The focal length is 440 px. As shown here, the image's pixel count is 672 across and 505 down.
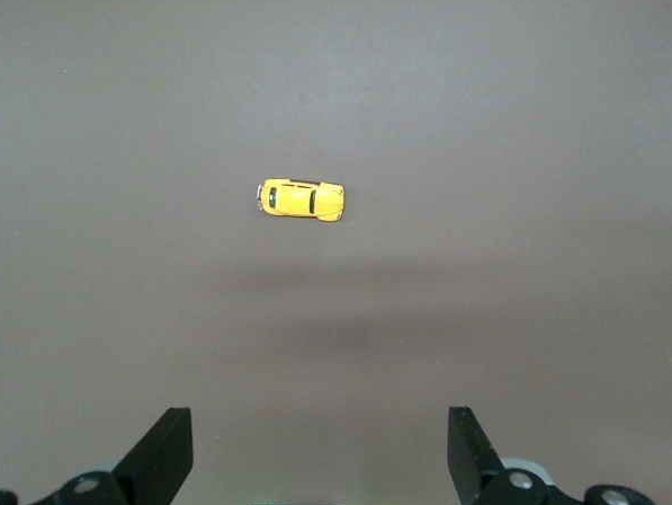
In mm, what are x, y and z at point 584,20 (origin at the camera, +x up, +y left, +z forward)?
(278, -299, 509)

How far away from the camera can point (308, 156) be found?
22.05 inches

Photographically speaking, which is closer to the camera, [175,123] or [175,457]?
[175,457]

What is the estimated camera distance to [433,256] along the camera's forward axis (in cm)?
57.9

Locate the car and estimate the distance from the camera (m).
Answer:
(302, 197), 0.536 m

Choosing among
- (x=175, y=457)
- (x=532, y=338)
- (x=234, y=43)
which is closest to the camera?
(x=175, y=457)

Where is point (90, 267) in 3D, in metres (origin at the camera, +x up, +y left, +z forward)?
(-0.021, 0.336, 0.605)

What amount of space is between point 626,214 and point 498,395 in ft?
0.984

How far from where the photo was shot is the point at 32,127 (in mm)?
568

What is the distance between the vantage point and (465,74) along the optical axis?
529mm

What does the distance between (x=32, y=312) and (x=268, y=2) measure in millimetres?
528

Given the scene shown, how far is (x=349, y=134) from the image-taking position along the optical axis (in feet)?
1.809

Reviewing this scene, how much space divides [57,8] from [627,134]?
72.1cm

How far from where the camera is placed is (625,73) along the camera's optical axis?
0.519 meters

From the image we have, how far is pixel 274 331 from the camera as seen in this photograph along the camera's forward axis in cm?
61.3

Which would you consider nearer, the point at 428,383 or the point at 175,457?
the point at 175,457

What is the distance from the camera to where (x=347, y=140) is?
0.553m

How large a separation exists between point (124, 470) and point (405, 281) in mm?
496
